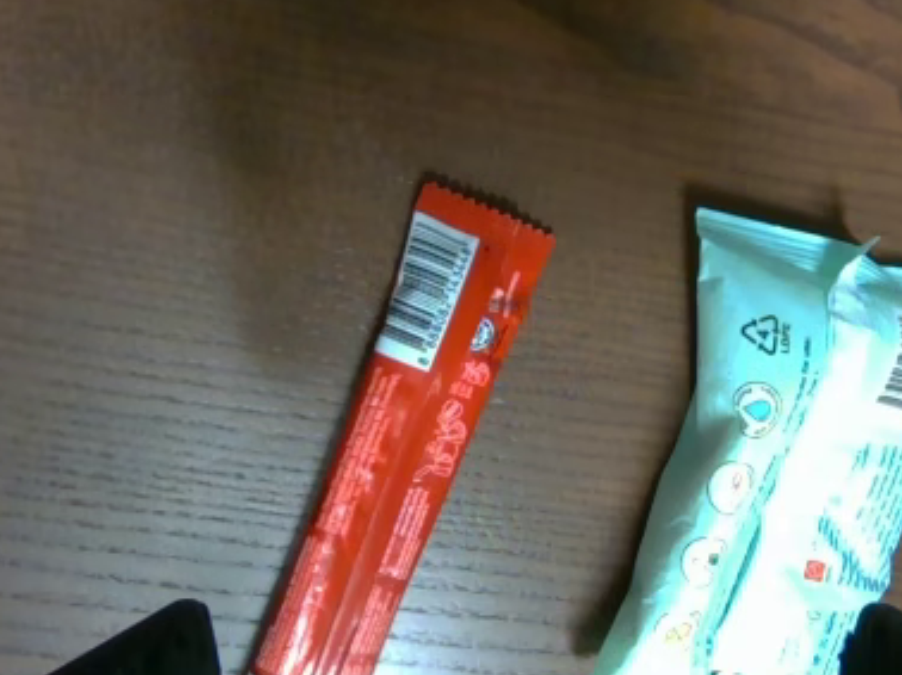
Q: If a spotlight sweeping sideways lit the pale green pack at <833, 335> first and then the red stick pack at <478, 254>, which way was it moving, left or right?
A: Left
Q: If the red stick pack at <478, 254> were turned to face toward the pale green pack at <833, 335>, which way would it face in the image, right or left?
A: Right
